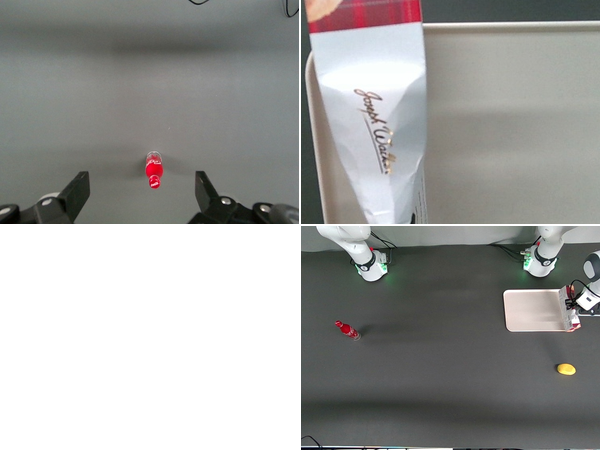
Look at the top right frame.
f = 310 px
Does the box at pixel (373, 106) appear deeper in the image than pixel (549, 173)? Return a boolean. False
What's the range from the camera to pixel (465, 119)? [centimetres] 23.6 centimetres
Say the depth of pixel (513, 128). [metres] 0.243 metres
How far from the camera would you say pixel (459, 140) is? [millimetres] 239 millimetres
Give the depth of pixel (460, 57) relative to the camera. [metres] 0.224 metres
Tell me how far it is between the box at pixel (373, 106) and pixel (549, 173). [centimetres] 19.0 centimetres
